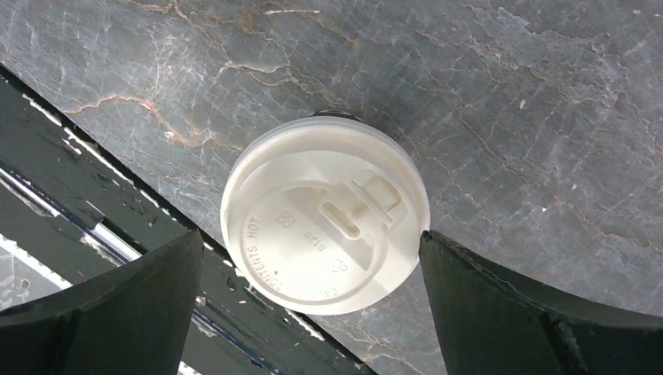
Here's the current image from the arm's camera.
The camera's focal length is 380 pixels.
<question>Depth reading at the spot at <175, 289>? [inches]</question>
<answer>4.6 inches.</answer>
<question>Determine whether the spot at <307, 66> is positioned farther from the camera than the spot at <215, 243>.</question>
<answer>No.</answer>
<question>what is distance of the spot at <642, 273> to the camera
[inches]</question>
<answer>11.7 inches.</answer>
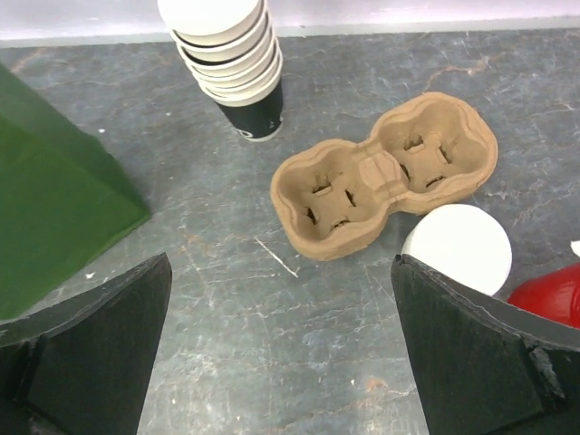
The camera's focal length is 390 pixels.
<question>Depth reading at the spot at <199, 226>? [inches]</question>
<answer>18.6 inches.</answer>
<question>Determine whether the spot at <401, 304> is positioned farther from the camera than the spot at <227, 104>.</question>
<answer>No.</answer>
<question>what is distance of the spot at <360, 254> to the camera
[inches]</question>
<answer>17.1 inches.</answer>
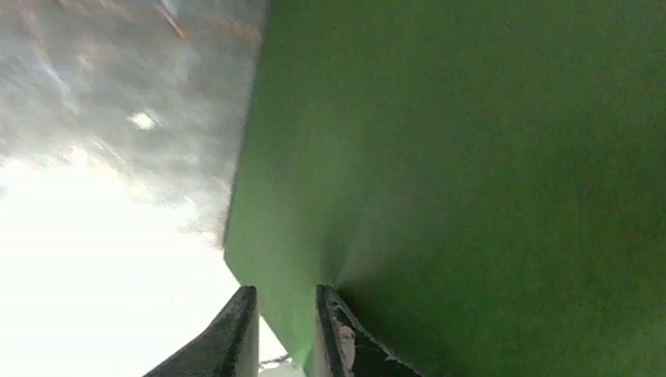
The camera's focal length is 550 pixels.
<question>Depth reading at the spot at <443, 148>? [inches]</question>
<answer>4.2 inches.</answer>
<question>Determine whether the spot at <129, 312> is positioned farther from the camera than the spot at <331, 82>.</question>
<answer>Yes.</answer>
<question>what is distance of the spot at <110, 114> to the camera
[inches]</question>
<answer>5.2 inches.</answer>
